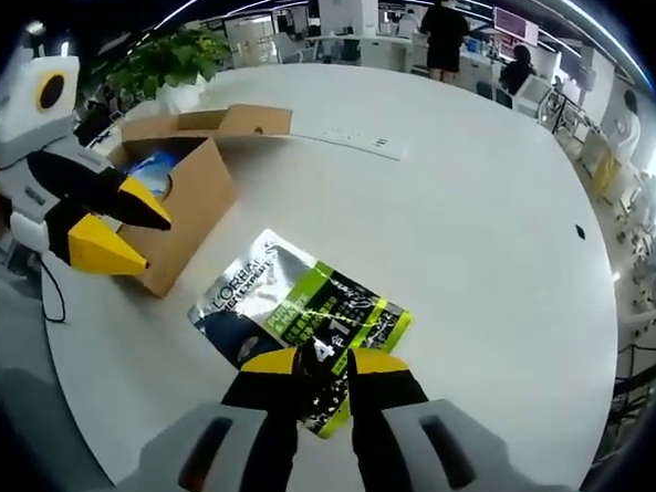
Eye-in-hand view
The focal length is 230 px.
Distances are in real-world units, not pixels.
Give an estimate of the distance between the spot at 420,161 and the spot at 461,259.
16.0 centimeters.

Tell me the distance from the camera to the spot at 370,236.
22.6 centimeters.

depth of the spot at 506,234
21.7 centimeters.

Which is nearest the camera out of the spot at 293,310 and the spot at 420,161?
The spot at 293,310.

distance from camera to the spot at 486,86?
156.7 centimeters.

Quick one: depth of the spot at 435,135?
34.4 centimeters.

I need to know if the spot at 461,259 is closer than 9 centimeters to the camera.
No.

